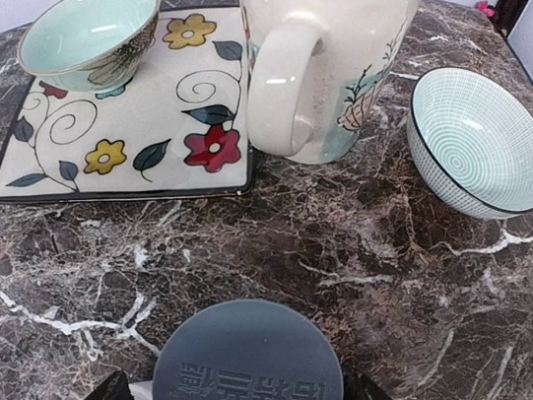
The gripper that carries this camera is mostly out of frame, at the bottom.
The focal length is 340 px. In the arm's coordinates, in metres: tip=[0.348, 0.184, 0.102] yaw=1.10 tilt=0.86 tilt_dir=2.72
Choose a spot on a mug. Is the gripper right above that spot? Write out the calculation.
Mug: pixel (322, 25)
Spot straight below the gripper: (239, 392)
Gap right in the image: about 0.034 m
Gap up in the image: about 0.126 m
Image right, in the arm's axes = (cos(yaw), sin(yaw)) = (cos(1.10), sin(1.10)) = (0.454, 0.891)
Image up, in the arm's axes = (-sin(yaw), cos(yaw)) = (-0.891, 0.454)
Move = gap right * image right + gap up * image up = 0.034 * (0.454, 0.891) + 0.126 * (-0.891, 0.454) = (-0.097, 0.087) m
New position = tip + move = (0.348, 0.184) + (-0.097, 0.087) = (0.251, 0.271) m
Distance to move = sqrt((-0.097)^2 + 0.087^2) = 0.130 m
Lined up (within 0.02 m)? 0.130 >= 0.02, so no
